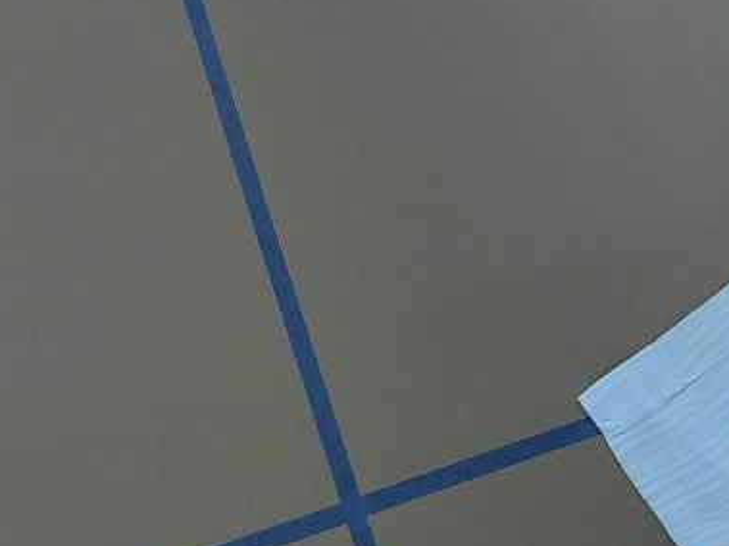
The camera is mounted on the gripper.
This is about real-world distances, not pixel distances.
pixel <656, 339> to pixel <177, 350> dist: 23.8 cm.
camera depth of pixel <281, 264>: 46.1 cm.
distance camera to pixel <656, 339>: 43.6 cm.
est. distance pixel <514, 220> to pixel <668, 250>: 7.9 cm.
depth of pixel <177, 350>: 45.1 cm.
measured depth of pixel <668, 250>: 44.8 cm.
pixel <514, 220> camera depth: 45.9 cm.
